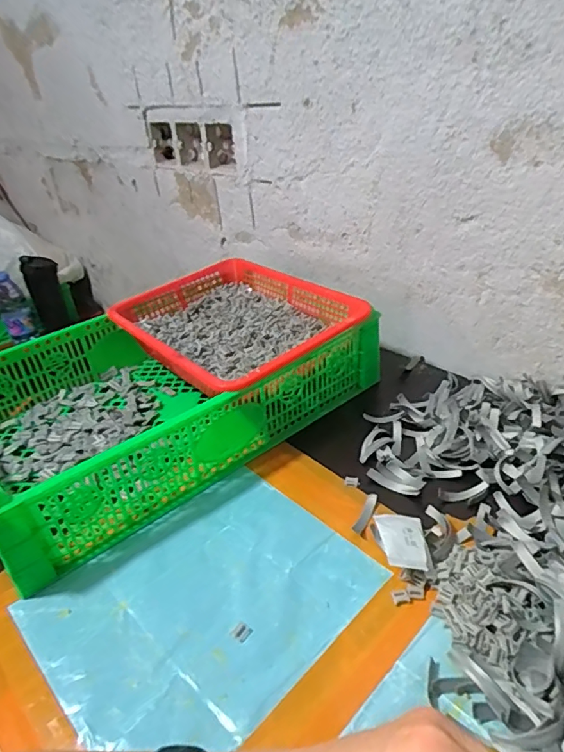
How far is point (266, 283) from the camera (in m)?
0.634
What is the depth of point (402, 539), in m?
0.427
